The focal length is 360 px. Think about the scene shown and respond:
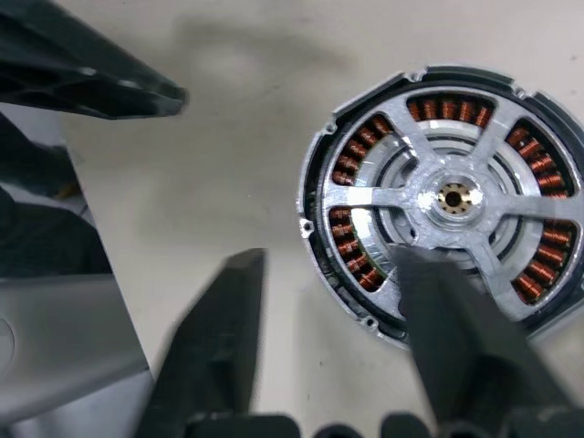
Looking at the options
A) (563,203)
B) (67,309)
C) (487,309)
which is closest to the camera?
(487,309)

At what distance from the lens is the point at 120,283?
0.152 m

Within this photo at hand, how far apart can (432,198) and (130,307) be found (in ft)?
0.408

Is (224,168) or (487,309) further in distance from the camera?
(224,168)

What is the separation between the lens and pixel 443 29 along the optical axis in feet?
0.533

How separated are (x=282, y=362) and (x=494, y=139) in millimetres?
107

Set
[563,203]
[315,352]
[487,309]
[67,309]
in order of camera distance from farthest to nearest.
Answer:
[67,309] → [315,352] → [563,203] → [487,309]

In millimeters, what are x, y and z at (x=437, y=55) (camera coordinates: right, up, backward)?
(67, 74, -159)

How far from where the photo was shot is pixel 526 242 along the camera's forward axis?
11.2cm

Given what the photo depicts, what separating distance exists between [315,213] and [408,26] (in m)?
0.105

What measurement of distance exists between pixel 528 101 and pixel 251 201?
104 millimetres

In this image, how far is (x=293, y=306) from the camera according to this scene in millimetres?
141

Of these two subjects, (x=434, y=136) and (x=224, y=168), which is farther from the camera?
(x=224, y=168)

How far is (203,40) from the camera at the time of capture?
0.173 m

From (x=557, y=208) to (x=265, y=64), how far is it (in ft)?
0.425

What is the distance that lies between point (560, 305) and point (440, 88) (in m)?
0.079

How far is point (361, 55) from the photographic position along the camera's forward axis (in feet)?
0.536

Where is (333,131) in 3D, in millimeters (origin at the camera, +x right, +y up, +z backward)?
(16, 30, -125)

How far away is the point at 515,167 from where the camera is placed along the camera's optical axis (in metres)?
0.108

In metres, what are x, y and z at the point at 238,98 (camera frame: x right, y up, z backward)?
(-0.023, 0.055, -0.164)

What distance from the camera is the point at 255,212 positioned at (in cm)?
15.1

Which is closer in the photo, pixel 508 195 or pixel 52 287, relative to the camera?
pixel 508 195

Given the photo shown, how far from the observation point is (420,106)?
0.384 feet
